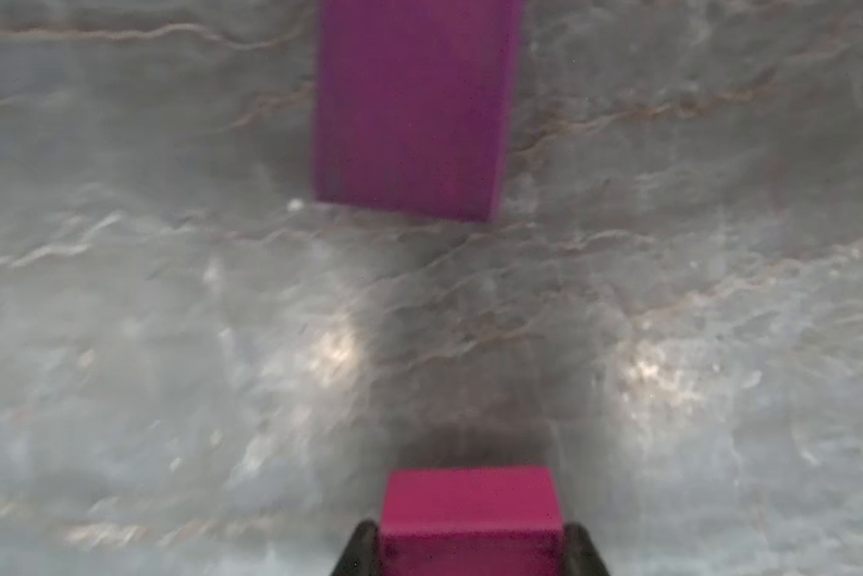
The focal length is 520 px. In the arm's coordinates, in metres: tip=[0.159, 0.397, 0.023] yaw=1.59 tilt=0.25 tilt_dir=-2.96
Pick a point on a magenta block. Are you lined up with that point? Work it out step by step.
Magenta block: pixel (472, 524)
Where the gripper would land: (487, 546)
Error right in the picture ≈ -0.003 m
Error up in the picture ≈ 0.011 m
Picture right, in the arm's axes = (cos(yaw), sin(yaw)) = (cos(1.59), sin(1.59)) = (-0.019, 1.000)
Picture up, in the arm's axes = (-sin(yaw), cos(yaw)) = (-1.000, -0.019)
Move = error right · picture right + error up · picture up = -0.003 · (-0.019, 1.000) + 0.011 · (-1.000, -0.019) = (-0.011, -0.003) m
Target = tip + move = (0.159, 0.397) + (-0.011, -0.003) = (0.148, 0.394) m
Distance to move = √((-0.011)² + (-0.003)²) = 0.011 m
Lined up (within 0.02 m)? 0.011 < 0.02, so yes
